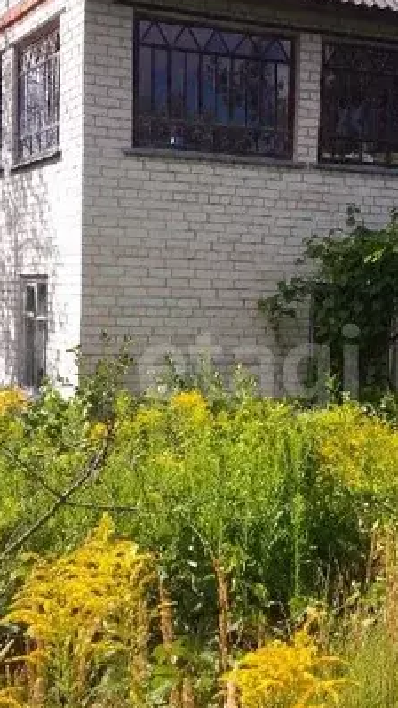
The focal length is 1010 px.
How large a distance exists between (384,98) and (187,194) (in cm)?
262

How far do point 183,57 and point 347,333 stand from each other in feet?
10.1

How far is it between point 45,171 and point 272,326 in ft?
9.12

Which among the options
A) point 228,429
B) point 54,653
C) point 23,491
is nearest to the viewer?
point 54,653

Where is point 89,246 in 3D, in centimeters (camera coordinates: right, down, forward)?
(-98, -97, 916)

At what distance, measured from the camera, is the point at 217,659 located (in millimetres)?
3182

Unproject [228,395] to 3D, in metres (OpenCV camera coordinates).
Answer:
(0.24, 0.33, 8.04)

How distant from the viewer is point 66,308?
946 cm

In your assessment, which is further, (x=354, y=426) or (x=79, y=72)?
(x=79, y=72)

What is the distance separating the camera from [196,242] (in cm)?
957

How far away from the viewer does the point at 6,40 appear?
1166cm

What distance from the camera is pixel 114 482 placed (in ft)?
14.6

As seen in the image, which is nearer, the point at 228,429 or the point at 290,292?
the point at 228,429

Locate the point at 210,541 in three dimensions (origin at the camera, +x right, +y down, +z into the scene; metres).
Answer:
(0.05, 0.77, 4.12)

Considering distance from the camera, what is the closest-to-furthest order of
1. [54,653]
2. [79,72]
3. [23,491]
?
[54,653] → [23,491] → [79,72]

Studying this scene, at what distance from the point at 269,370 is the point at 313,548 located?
566 centimetres

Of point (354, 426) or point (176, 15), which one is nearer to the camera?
point (354, 426)

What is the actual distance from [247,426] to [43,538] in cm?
178

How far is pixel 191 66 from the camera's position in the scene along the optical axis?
974cm

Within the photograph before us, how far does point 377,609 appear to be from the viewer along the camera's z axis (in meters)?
3.67

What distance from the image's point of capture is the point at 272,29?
9.92 m

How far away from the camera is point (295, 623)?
3.77 m

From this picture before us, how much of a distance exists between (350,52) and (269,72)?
3.22ft
